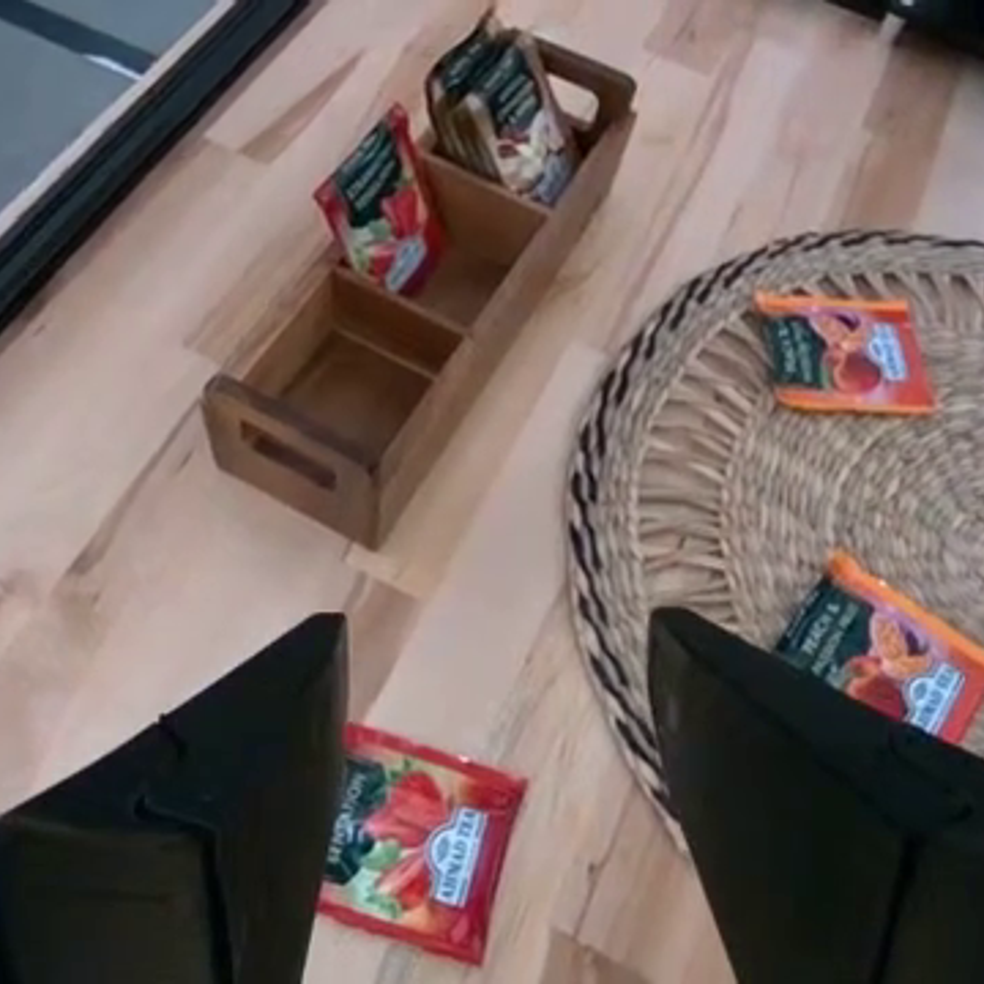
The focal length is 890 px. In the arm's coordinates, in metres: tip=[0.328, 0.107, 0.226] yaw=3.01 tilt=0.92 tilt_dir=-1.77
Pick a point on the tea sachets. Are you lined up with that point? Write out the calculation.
Tea sachets: at (419, 840)
Going straight down, the gripper lands at: (399, 911)
Error right in the image ≈ 0.007 m
Error up in the image ≈ 0.022 m
Image right, in the arm's axes = (cos(yaw), sin(yaw)) = (cos(3.01), sin(3.01)) = (-0.991, 0.131)
Image up, in the arm's axes = (-sin(yaw), cos(yaw)) = (-0.131, -0.991)
Move = error right × image right + error up × image up = 0.007 × (-0.991, 0.131) + 0.022 × (-0.131, -0.991) = (-0.010, -0.021) m
Target = tip + move = (0.328, 0.107) + (-0.010, -0.021) = (0.318, 0.086) m
Length of the move = √((-0.010)² + (-0.021)²) = 0.023 m
Lined up (within 0.02 m)? 0.023 ≥ 0.02, so no
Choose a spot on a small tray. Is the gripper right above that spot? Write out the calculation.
Small tray: at (362, 411)
Going straight down, the gripper lands at: (399, 911)
Error right in the image ≈ -0.019 m
Error up in the image ≈ 0.192 m
Image right, in the arm's axes = (cos(yaw), sin(yaw)) = (cos(3.01), sin(3.01)) = (-0.991, 0.131)
Image up, in the arm's axes = (-sin(yaw), cos(yaw)) = (-0.131, -0.991)
Move = error right × image right + error up × image up = -0.019 × (-0.991, 0.131) + 0.192 × (-0.131, -0.991) = (-0.006, -0.193) m
Target = tip + move = (0.328, 0.107) + (-0.006, -0.193) = (0.322, -0.086) m
Length of the move = √((-0.006)² + (-0.193)²) = 0.193 m
Lined up (within 0.02 m)? 0.193 ≥ 0.02, so no
